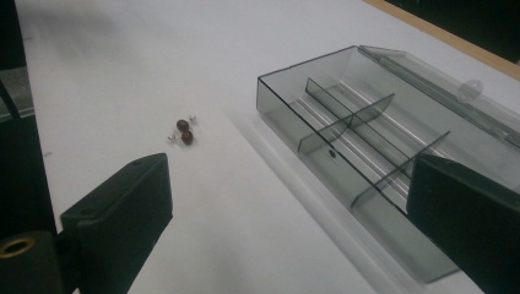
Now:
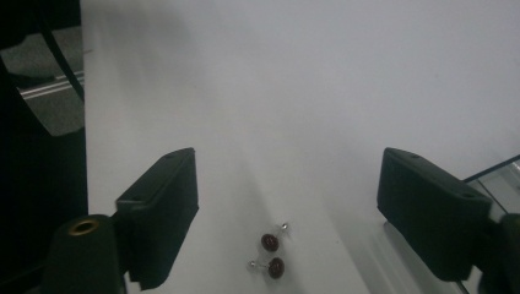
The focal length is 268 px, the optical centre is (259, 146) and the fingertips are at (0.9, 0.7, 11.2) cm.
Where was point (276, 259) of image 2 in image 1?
[187, 131]
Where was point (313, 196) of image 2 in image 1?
[213, 104]
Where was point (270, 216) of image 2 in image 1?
[183, 114]
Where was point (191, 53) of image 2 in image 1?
[121, 38]
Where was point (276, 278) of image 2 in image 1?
[188, 145]
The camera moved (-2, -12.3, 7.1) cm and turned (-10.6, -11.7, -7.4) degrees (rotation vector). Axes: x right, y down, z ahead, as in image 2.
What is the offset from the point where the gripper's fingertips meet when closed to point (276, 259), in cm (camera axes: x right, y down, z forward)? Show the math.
Match in image 1: (187, 131)
Lens distortion: small
Without the rotation = (187, 131) rotated by (10.6, 11.7, 7.4) degrees = (248, 76)
Parallax in y = 76 - 259 = -183 px
Pixels from centre = 76 - 146 = -70 px
Depth = (focal length * move down - pixels from centre * move ahead) / parallax = (268 * (-12.3) - (-70) * 7.1) / (-183) = (-3296.4 - (-497)) / (-183) = -2799.4 / (-183) = 15.3 cm
Right of the camera = (x - centre x) * depth / focal length = (276 - 259) * 15.3 / 268 = 1.0 cm
Down from the camera = (y - centre y) * depth / focal length = (259 - 146) * 15.3 / 268 = 6.5 cm
Offset = (right, down, depth) - fingertips = (1.0, 6.5, 15.3) - (0.9, 0.7, 11.2) = (0.1, 5.8, 4.1) cm
Between the fingers? no
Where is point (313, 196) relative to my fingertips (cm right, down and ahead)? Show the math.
Match in image 1: (213, 104)
Lens distortion: small
Without the rotation = (213, 104) rotated by (10.6, 11.7, 7.4) degrees = (277, 50)
Parallax in y = 50 - 196 = -146 px
Pixels from centre = 50 - 146 = -96 px
Depth = (focal length * move down - pixels from centre * move ahead) / parallax = (268 * (-12.3) - (-96) * 7.1) / (-146) = (-3296.4 - (-681.6)) / (-146) = -2614.8 / (-146) = 17.9 cm
Right of the camera = (x - centre x) * depth / focal length = (313 - 259) * 17.9 / 268 = 3.6 cm
Down from the camera = (y - centre y) * depth / focal length = (196 - 146) * 17.9 / 268 = 3.3 cm
Offset = (right, down, depth) - fingertips = (3.6, 3.3, 17.9) - (0.9, 0.7, 11.2) = (2.7, 2.6, 6.7) cm
Between the fingers? no
